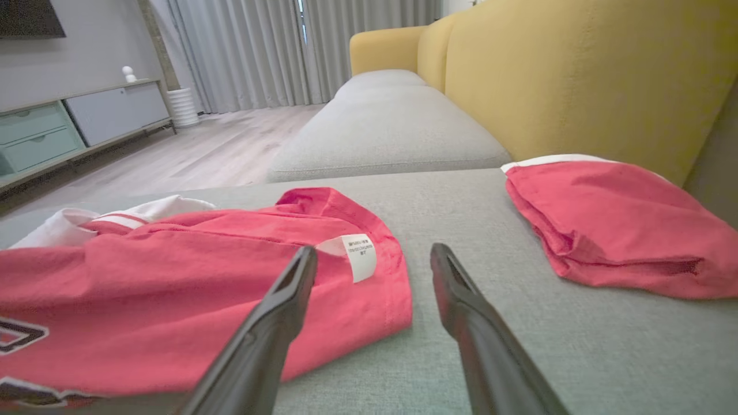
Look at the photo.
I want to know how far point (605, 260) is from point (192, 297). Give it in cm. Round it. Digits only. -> 29
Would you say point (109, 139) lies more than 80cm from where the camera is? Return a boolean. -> true
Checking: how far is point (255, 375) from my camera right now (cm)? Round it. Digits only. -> 6
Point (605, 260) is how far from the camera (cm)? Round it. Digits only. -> 21
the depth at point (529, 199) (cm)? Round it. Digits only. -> 27
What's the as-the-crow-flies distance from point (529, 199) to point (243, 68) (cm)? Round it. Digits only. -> 394
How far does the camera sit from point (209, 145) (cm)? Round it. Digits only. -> 221
